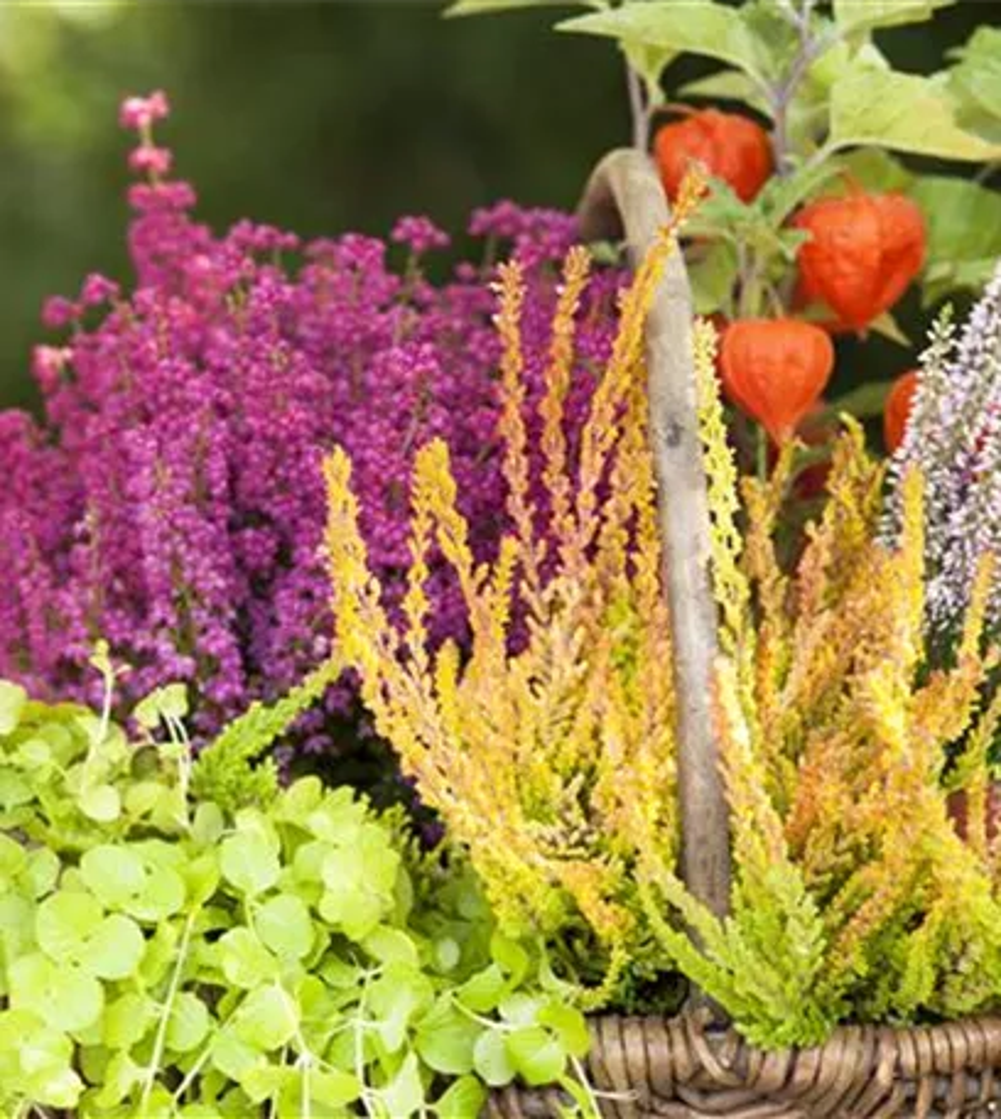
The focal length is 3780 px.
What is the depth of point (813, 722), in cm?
100.2
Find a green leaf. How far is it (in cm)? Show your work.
Position in the image: (55, 992)
Edge pixels: (11, 970), (99, 1014)
Size in the image = √((99 - 11)² + (1014 - 970)²) = 98 px
Actual size ≈ 2.5 cm
Depth = focal length · actual size / size in the image = 3780 · 2.5 / 98 = 96.4 cm
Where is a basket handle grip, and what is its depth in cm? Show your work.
Position in the image: (680, 504)
Edge pixels: (636, 150), (717, 909)
Size in the image = √((717 - 636)² + (909 - 150)²) = 763 px
Actual size ≈ 19.7 cm
Depth = focal length · actual size / size in the image = 3780 · 19.7 / 763 = 97.6 cm
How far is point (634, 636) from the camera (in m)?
1.015
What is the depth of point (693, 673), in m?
0.957
